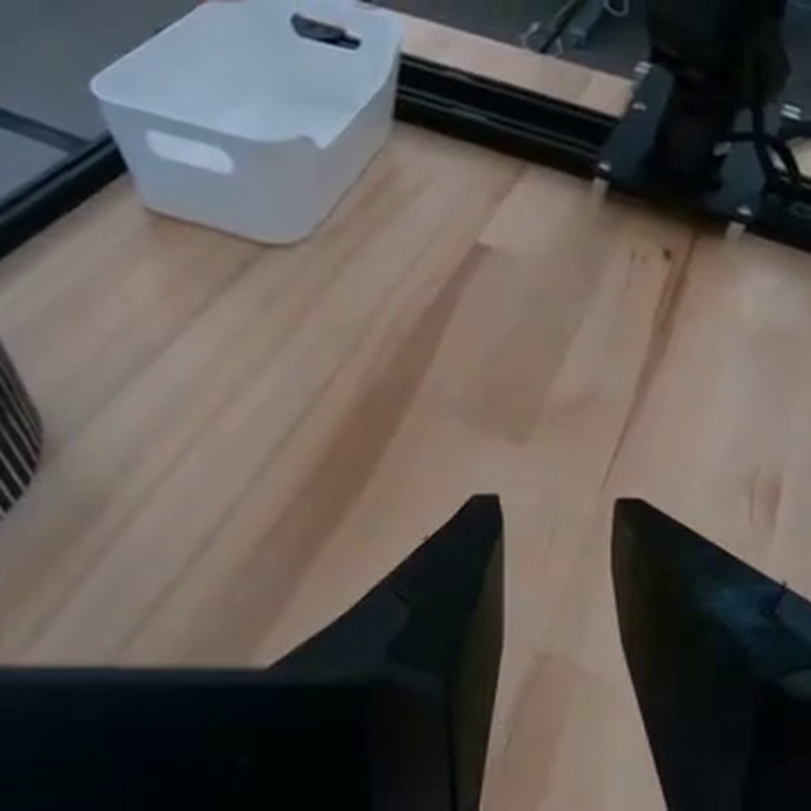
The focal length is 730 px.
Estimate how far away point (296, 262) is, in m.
0.473
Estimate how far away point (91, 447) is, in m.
0.365
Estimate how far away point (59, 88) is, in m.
2.086
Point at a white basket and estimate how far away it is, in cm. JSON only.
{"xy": [246, 109], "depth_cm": 55.9}
